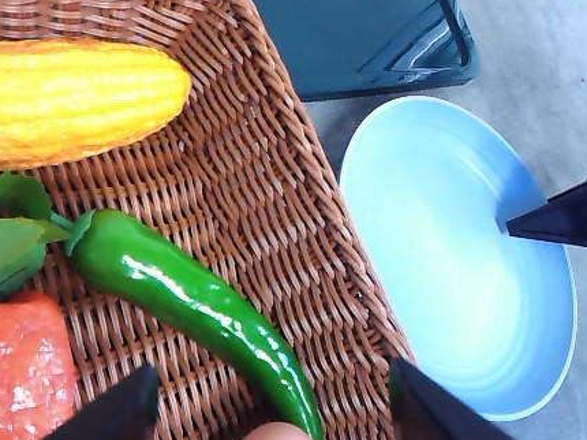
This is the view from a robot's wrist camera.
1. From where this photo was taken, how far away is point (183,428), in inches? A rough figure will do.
Depth: 10 in.
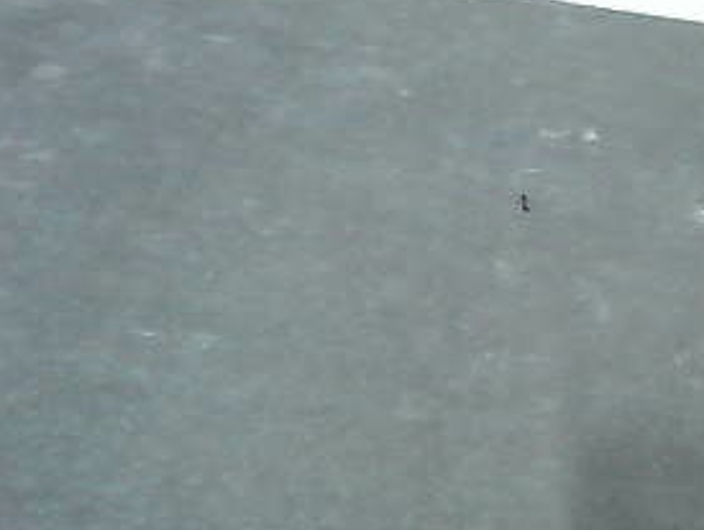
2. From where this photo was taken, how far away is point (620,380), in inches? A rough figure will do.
Depth: 15 in.
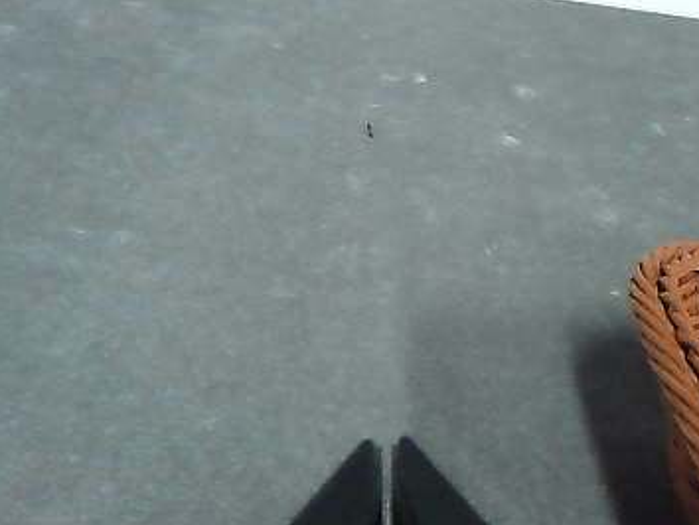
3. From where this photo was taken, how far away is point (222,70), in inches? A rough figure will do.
Depth: 21 in.
